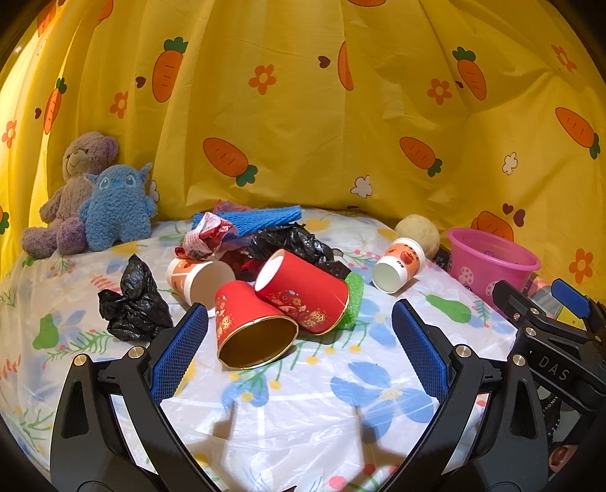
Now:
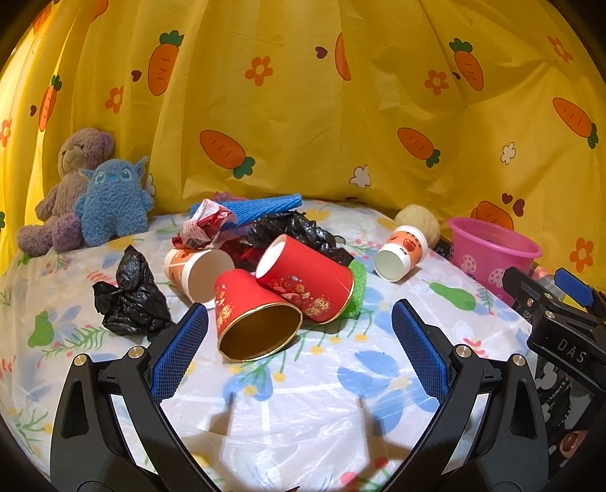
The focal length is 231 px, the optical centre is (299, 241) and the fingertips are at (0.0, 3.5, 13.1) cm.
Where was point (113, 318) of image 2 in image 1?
[117, 325]
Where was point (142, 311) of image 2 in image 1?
[146, 318]
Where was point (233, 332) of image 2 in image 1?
[231, 342]
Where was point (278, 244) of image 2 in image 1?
[277, 258]
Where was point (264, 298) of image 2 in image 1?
[262, 310]
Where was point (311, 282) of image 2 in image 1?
[307, 295]
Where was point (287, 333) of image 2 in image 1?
[283, 343]
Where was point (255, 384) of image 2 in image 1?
[252, 391]
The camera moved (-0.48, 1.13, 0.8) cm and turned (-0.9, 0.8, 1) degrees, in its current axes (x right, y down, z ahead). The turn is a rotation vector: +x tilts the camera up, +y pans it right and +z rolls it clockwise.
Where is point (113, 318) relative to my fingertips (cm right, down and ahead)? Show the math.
Match in image 1: (117, 325)
Lens distortion: too large to triangulate
Depth by eye ≈ 17.1 cm
Right of the camera ≈ -19.4 cm
Down from the camera ≈ 8.1 cm
Offset = (right, down, depth) - fingertips = (-19.4, 8.1, 17.1) - (0.0, 3.5, 13.1) = (-19.4, 4.6, 4.0) cm
Between the fingers? no
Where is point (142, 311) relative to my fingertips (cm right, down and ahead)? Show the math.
Match in image 1: (146, 318)
Lens distortion: too large to triangulate
Depth by eye ≈ 18.6 cm
Right of the camera ≈ -15.9 cm
Down from the camera ≈ 7.1 cm
Offset = (right, down, depth) - fingertips = (-15.9, 7.1, 18.6) - (0.0, 3.5, 13.1) = (-15.9, 3.6, 5.5) cm
Between the fingers? no
